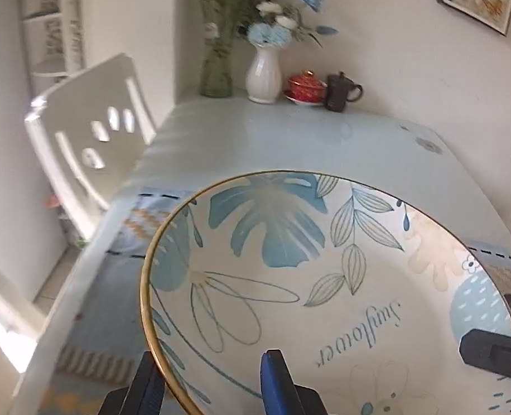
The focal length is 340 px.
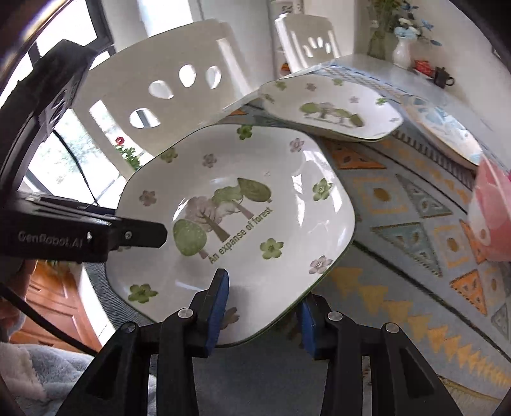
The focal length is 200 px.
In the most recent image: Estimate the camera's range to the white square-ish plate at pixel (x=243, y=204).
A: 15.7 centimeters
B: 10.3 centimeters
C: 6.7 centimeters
A
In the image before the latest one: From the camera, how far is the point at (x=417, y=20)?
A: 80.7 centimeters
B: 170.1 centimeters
A
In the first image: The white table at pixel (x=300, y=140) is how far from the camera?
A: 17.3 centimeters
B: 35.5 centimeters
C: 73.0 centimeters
C
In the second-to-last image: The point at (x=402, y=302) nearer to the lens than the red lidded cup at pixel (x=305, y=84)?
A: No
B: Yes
B
